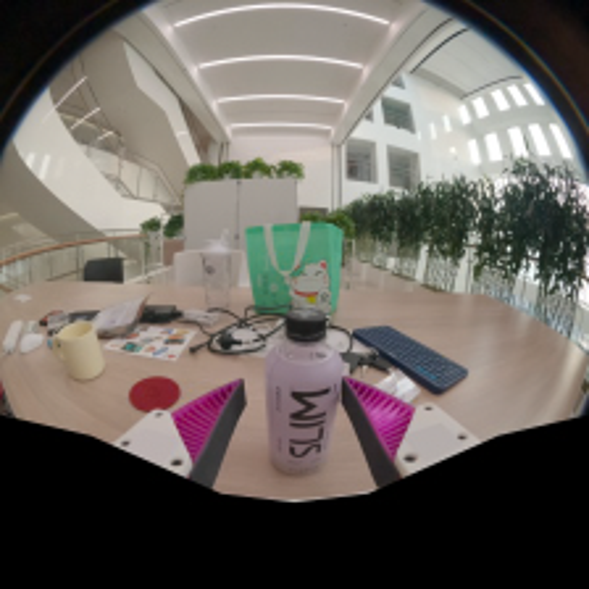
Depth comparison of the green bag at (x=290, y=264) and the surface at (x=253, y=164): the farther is the surface at (x=253, y=164).
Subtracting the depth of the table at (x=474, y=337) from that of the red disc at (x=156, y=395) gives -22.6 centimetres.
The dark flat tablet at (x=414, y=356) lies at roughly 41.9 centimetres from the camera.
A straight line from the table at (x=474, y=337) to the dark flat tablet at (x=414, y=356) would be 28.7 centimetres long.
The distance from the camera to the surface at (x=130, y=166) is 388.2 centimetres.
